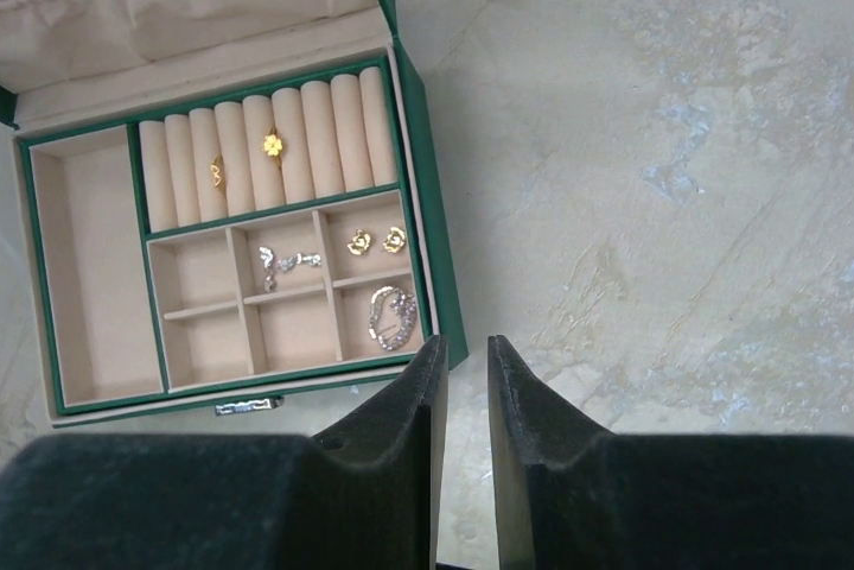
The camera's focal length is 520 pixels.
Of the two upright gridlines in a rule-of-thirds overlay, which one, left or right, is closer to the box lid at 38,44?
Left
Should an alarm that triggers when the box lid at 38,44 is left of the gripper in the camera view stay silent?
No
